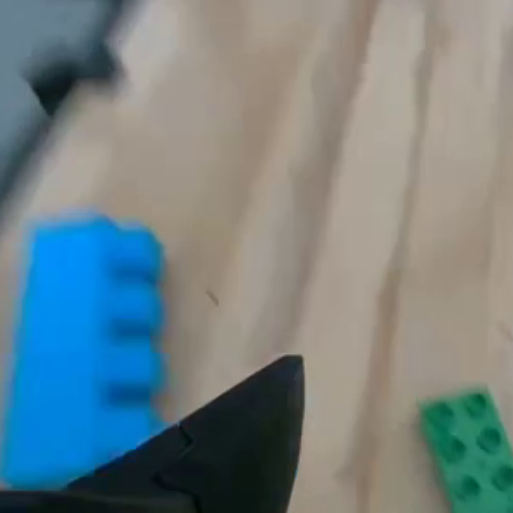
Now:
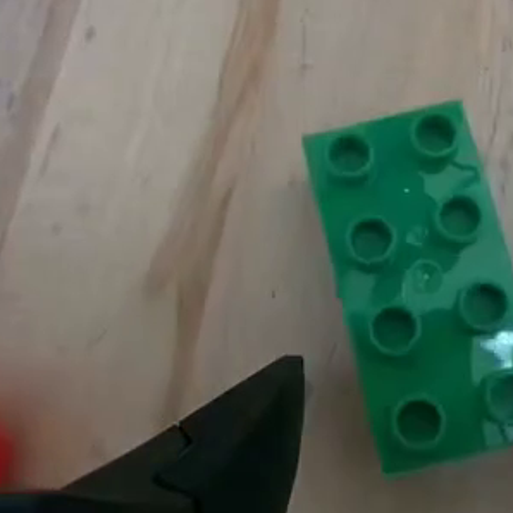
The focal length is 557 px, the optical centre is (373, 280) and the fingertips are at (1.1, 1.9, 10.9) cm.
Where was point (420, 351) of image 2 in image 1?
[481, 496]
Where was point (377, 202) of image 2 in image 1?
[455, 431]
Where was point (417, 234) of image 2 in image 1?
[474, 445]
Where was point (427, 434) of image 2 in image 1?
out of view
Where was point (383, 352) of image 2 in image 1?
[465, 496]
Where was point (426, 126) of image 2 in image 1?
[473, 397]
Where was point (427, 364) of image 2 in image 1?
[484, 501]
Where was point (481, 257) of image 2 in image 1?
[502, 454]
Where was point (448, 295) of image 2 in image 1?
[490, 471]
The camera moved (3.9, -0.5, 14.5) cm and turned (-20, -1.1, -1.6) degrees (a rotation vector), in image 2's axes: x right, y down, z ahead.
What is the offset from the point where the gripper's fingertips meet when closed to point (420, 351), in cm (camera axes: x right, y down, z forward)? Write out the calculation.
In image 1: (481, 496)
Lens distortion: small
Without the rotation = (481, 496) rotated by (20, 1.1, 1.6) degrees = (481, 295)
Disparity in x = 481 - 420 = 61 px
Pixels from centre = 481 - 373 = 108 px
Depth = (focal length · move right - pixels from centre · move ahead) / disparity = (557 · 3.9 - 108 · 14.5) / 61 = (2172.3 - 1566) / 61 = 606.3 / 61 = 9.9 cm
Right of the camera = (x - centre x) · depth / focal length = (420 - 373) · 9.9 / 557 = 0.8 cm
Down from the camera = (y - centre y) · depth / focal length = (351 - 280) · 9.9 / 557 = 1.3 cm
From the fingertips = (right, down, depth) - fingertips = (0.8, 1.3, 9.9) - (1.1, 1.9, 10.9) = (-0.3, -0.6, -1.0) cm
Would closing now pinch that exact spot? yes
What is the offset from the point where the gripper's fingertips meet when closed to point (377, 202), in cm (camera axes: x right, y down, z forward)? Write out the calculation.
In image 1: (455, 431)
Lens distortion: small
Without the rotation = (455, 431) rotated by (20, 1.1, 1.6) degrees = (462, 235)
Disparity in x = 462 - 377 = 85 px
Pixels from centre = 462 - 373 = 89 px
Depth = (focal length · move right - pixels from centre · move ahead) / disparity = (557 · 3.9 - 89 · 14.5) / 85 = (2172.3 - 1290.5) / 85 = 881.8 / 85 = 10.4 cm
Right of the camera = (x - centre x) · depth / focal length = (377 - 373) · 10.4 / 557 = 0.1 cm
Down from the camera = (y - centre y) · depth / focal length = (202 - 280) · 10.4 / 557 = -1.5 cm
From the fingertips = (right, down, depth) - fingertips = (0.1, -1.5, 10.4) - (1.1, 1.9, 10.9) = (-1.0, -3.4, -0.5) cm
Would closing now pinch that exact spot? no
